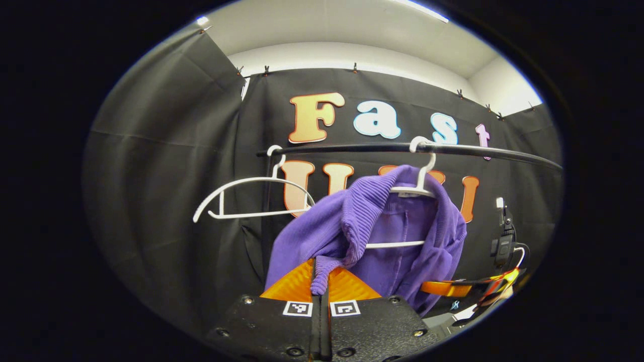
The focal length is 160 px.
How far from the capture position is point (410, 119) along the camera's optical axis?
659 millimetres

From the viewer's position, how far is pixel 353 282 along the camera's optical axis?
0.097m

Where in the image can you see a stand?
(503, 244)

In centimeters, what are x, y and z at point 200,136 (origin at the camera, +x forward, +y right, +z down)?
(50.0, -49.6, -21.8)

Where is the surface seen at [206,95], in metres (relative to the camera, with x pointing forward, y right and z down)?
(0.481, -0.521, -0.450)

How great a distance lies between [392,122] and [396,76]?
41.5 cm

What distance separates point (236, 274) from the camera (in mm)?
637

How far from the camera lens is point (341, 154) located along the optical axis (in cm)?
69.0

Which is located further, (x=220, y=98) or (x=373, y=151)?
(x=220, y=98)

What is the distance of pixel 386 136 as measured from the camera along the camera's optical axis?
2.200ft

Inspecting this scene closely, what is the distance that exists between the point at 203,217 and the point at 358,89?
1.013 meters

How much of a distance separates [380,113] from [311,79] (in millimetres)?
448

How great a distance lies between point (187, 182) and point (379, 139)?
2.691 ft

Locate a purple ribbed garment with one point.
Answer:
(362, 236)

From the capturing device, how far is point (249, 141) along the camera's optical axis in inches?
29.48

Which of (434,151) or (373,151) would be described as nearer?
(434,151)

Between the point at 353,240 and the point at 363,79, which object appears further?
the point at 363,79

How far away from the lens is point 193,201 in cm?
47.0

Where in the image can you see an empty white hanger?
(251, 198)

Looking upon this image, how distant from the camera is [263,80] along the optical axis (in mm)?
781

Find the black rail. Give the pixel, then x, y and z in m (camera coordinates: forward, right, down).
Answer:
(352, 149), at (0.277, 0.055, -0.068)
